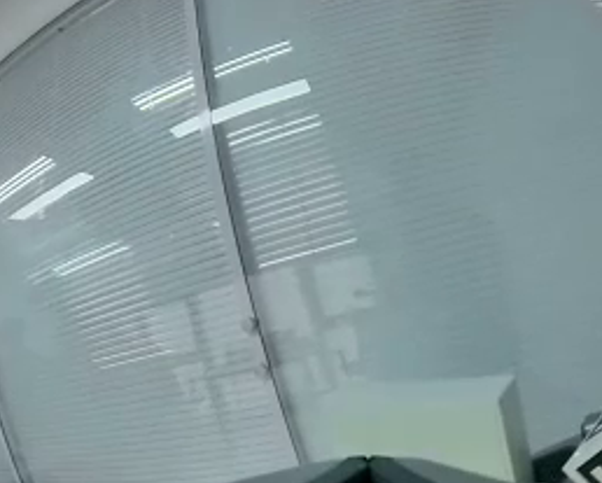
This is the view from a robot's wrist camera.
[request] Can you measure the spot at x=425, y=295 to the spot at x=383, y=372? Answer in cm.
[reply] 19.9 cm
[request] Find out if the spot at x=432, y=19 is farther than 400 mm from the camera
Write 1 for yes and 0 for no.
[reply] 1
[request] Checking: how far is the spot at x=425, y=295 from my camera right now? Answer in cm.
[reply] 72.3 cm
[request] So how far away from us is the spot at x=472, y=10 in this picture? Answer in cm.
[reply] 76.1 cm
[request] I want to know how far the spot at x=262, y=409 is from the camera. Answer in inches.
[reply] 31.3 in
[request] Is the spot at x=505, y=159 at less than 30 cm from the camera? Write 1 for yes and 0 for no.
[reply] 0
